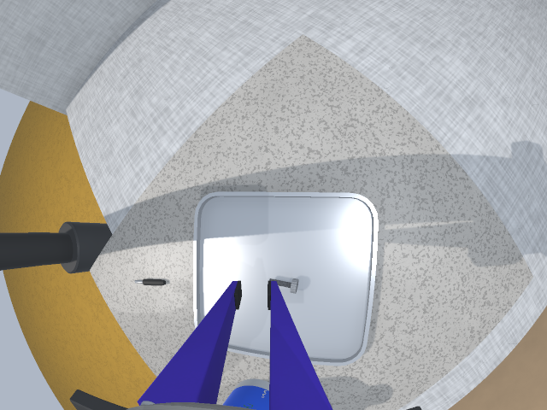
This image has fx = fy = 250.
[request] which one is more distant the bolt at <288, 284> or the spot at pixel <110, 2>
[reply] The spot at pixel <110, 2>.
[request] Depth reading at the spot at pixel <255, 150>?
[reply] 25.8 cm.
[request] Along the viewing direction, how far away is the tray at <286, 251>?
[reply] 23.8 cm.
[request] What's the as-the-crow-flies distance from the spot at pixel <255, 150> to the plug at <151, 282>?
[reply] 20.4 cm.
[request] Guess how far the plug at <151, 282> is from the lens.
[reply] 26.9 cm.
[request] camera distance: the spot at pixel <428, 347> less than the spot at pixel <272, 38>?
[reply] Yes.
